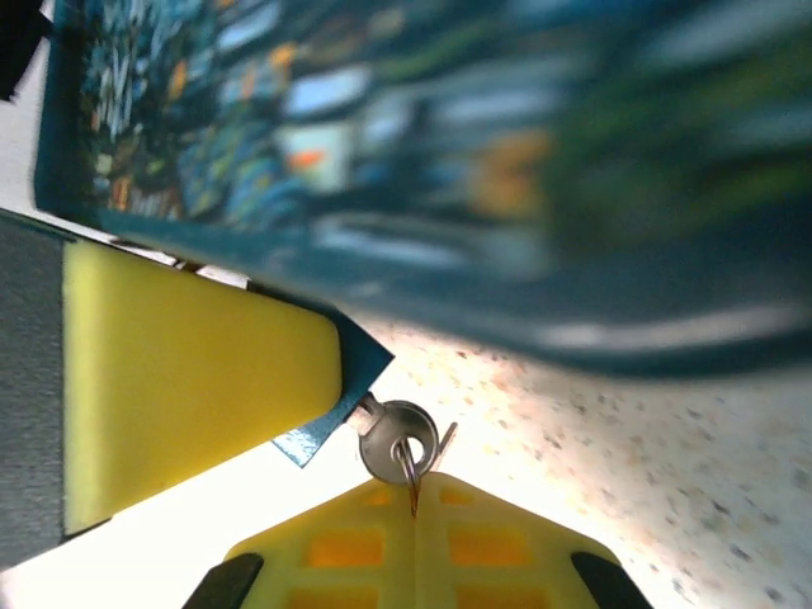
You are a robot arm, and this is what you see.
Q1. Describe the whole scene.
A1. A close-up view shows a pale speckled surface with a yellow wedge-like object, something flat and blue beneath it, and a small round metal piece with a hole. A large, blurry teal object with a colourful painterly pattern fills the top. Yellow gripper fingers with orange sections reach in from the bottom edge.

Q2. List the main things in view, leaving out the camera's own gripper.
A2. Yellow wedge-like object, patterned teal object, flat blue item, round metal piece

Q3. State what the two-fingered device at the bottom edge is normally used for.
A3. Gripping and picking up objects

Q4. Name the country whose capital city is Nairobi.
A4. Nairobi is the capital city of Kenya.

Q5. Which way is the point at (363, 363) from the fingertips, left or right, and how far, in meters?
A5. left: 0.009 meters

